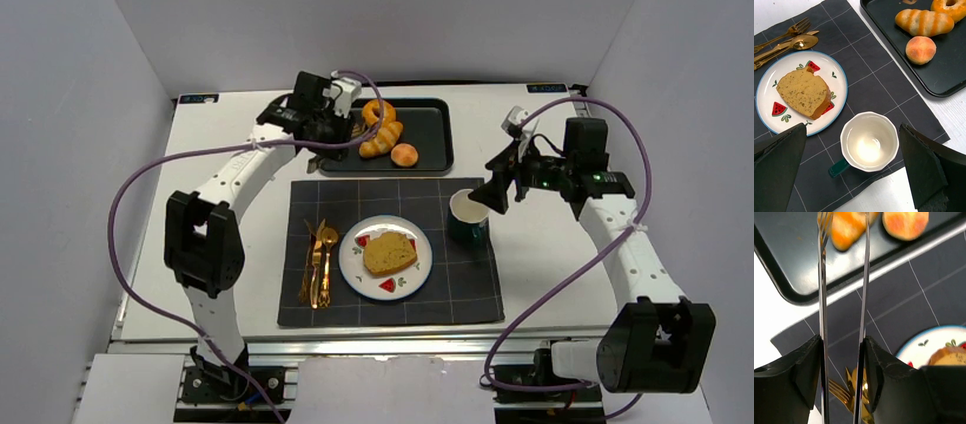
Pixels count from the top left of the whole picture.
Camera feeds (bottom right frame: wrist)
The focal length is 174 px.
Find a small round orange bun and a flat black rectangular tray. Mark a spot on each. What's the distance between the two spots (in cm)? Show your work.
Small round orange bun: at (905, 221), depth ≈ 23.9 cm
Flat black rectangular tray: at (777, 251), depth ≈ 27.3 cm
Offset in the image plane ≈ 19.4 cm
Depth offset = 27.3 - 23.9 = 3.4 cm
Total distance = √(offset in the image plane² + depth offset²) = √(19.4² + 3.4²) = 19.7 cm
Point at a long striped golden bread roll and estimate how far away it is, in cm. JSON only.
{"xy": [849, 229], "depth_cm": 24.0}
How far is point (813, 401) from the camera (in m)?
0.134
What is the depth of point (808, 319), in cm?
29.1
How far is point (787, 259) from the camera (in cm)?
27.5
